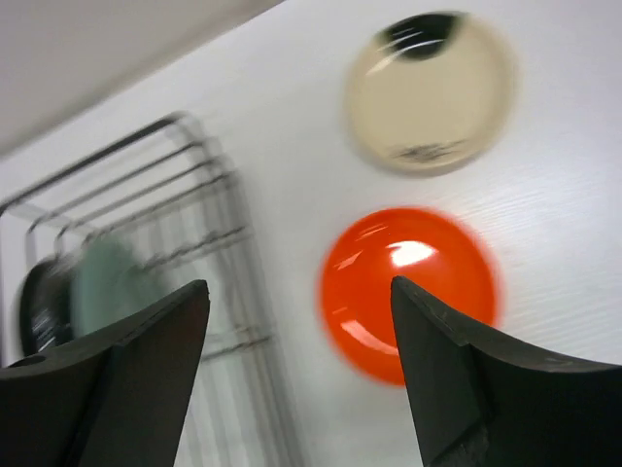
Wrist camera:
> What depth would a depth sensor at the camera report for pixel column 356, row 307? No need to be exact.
0.34 m.
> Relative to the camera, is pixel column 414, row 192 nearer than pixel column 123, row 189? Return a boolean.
True
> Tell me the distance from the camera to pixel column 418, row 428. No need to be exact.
0.11 m.
